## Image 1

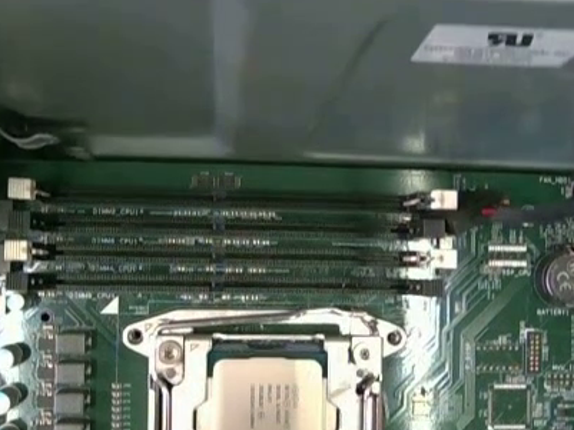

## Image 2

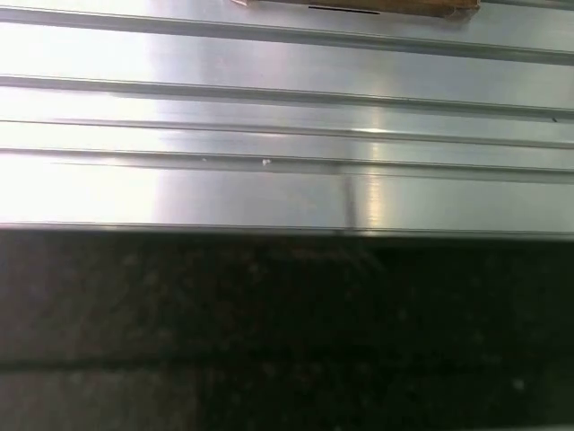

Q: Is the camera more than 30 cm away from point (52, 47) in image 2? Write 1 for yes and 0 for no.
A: 0
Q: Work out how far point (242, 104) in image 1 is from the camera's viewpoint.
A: Maybe 15.0 cm.
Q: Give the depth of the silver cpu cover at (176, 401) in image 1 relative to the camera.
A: 19.1 cm, roughly.
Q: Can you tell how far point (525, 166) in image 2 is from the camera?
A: 22.9 cm or so.
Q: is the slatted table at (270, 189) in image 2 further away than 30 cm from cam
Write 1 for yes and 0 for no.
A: 0
